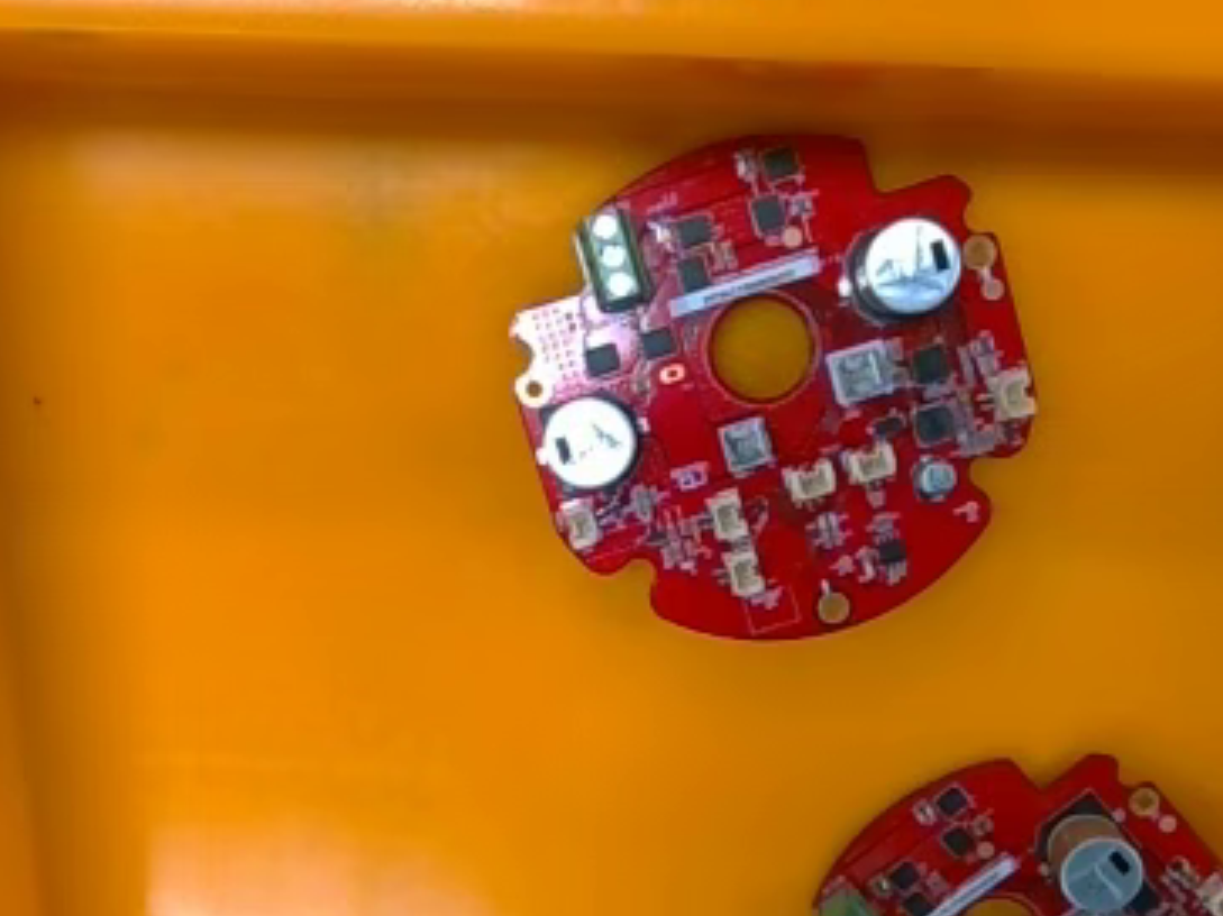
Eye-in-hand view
(1) To place the circuit board seen at (918, 348) at the yellow bin seen at (203, 692), which direction across the image would it travel, left or right?
Solution: left
(2) Is the circuit board seen at (918, 348) broader than 4 centimetres? Yes or no?
Solution: yes
(3) On screen, must the yellow bin seen at (203, 692) move down or up to reach the circuit board seen at (918, 348)?
Solution: up
